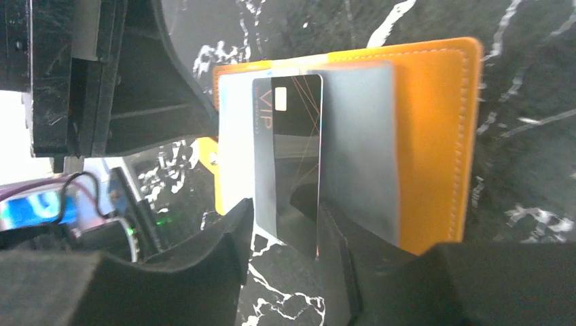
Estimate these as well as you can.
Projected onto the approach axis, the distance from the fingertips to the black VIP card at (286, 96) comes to 3.3 cm.
